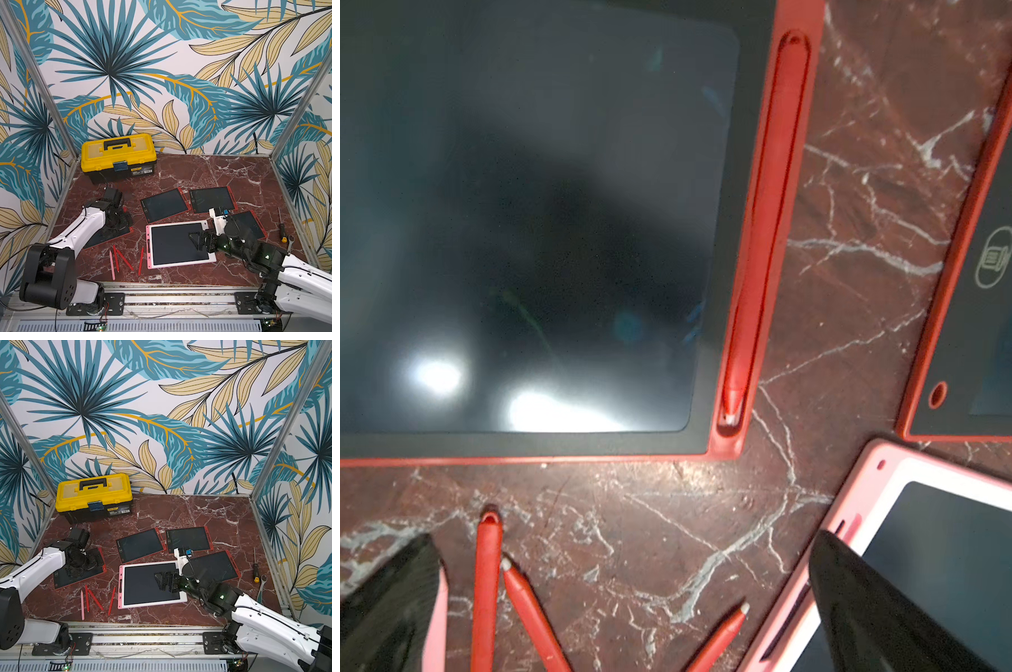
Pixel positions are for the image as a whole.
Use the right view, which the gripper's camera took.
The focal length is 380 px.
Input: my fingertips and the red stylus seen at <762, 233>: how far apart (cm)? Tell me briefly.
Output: About 9.8 centimeters.
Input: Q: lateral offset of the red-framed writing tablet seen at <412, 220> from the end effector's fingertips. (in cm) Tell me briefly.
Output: 6.1 centimeters left.
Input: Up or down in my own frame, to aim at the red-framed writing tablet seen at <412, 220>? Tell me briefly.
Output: Up, in the image.
